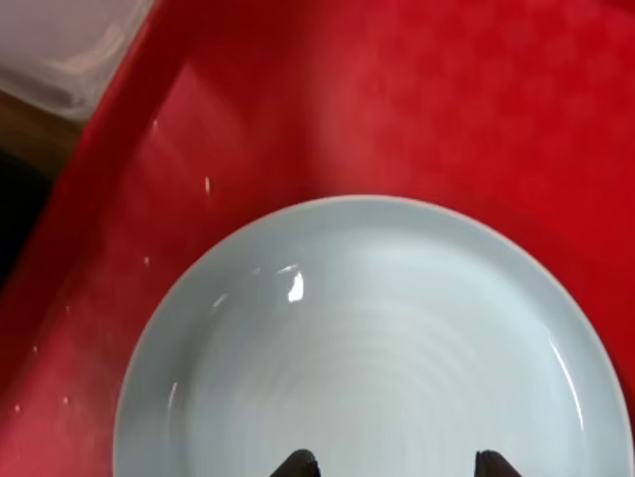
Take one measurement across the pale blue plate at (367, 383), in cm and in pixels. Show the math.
True size ≈ 19.1 cm
Edge pixels: (123, 385), (618, 385)
Apparent size = 618 - 123 = 495 px
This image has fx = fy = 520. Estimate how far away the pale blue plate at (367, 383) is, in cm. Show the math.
Distance from the camera = focal length · true size / apparent size = 520 · 19.1 / 495 = 20.1 cm
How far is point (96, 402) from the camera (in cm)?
22.0
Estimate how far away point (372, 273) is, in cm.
20.3
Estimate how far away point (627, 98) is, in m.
0.196
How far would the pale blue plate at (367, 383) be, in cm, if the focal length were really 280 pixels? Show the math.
Distance from the camera = focal length · true size / apparent size = 280 · 19.1 / 495 = 10.8 cm
